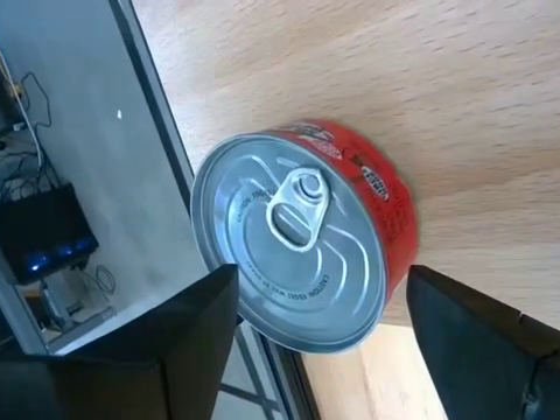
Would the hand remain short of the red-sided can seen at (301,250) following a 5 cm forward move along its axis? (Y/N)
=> N
